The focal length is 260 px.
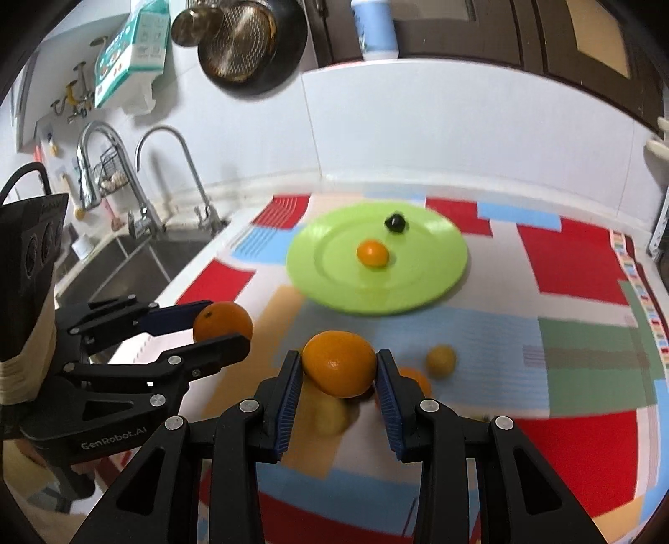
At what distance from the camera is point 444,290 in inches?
9.12

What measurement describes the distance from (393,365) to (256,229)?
0.367m

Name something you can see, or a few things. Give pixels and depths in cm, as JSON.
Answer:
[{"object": "small orange fruit", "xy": [373, 253], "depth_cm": 27.6}, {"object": "yellowish fruit", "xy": [440, 360], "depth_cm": 18.0}, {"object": "sink", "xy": [126, 259], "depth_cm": 52.8}, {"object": "green plate", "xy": [435, 268], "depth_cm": 27.0}, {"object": "dark fruit", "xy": [395, 222], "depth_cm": 32.6}]

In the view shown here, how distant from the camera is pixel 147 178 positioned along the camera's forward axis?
0.579 m

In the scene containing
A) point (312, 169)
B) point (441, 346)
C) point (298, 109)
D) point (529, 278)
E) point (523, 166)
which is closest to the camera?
point (441, 346)

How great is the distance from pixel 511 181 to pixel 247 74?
46.2cm

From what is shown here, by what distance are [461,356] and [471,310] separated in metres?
0.056

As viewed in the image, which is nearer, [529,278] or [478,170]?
[529,278]

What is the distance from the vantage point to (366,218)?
1.198 feet

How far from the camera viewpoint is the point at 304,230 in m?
0.353

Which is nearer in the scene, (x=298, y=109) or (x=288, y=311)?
(x=288, y=311)

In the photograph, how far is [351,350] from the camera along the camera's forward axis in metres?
0.106

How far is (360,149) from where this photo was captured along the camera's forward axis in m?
0.382

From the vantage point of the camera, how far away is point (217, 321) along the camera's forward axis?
138 mm

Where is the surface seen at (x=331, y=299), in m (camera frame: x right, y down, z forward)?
(-0.007, 0.011, 0.251)

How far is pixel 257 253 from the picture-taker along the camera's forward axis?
1.205ft

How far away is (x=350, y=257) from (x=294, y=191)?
0.230 meters

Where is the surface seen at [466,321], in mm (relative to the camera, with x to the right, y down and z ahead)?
(122, 32, 225)
